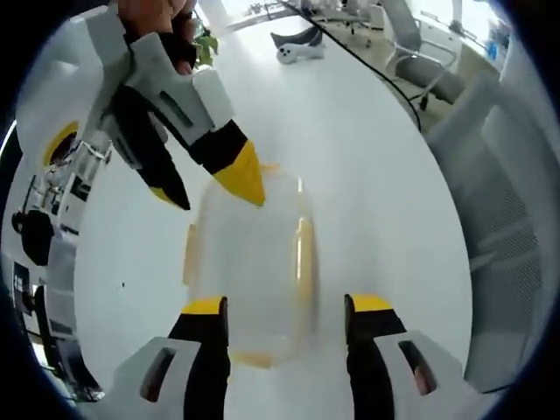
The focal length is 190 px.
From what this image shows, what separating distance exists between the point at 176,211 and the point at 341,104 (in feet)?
1.145

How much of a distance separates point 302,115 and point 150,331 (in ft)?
1.533

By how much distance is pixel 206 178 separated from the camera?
28.9 cm

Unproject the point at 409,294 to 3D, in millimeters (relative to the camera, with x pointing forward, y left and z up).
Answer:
(159, -139, -94)

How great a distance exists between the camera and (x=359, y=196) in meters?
0.218

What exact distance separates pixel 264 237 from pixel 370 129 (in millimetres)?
231

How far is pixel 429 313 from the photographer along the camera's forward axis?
0.141 metres

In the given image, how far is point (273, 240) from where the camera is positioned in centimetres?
22.2

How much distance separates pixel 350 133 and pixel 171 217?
0.323 m

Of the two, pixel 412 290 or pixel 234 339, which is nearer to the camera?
pixel 412 290

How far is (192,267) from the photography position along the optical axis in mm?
232

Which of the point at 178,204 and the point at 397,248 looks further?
the point at 397,248

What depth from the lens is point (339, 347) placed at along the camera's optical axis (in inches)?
6.12

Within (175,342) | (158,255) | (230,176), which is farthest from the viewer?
(158,255)

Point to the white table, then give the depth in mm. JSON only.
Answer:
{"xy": [375, 149], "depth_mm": 238}

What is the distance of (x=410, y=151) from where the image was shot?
0.222 m

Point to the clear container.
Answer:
(249,262)

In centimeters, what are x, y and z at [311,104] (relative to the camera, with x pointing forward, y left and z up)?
(30.4, -5.1, 19.8)

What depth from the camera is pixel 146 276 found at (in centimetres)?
24.6
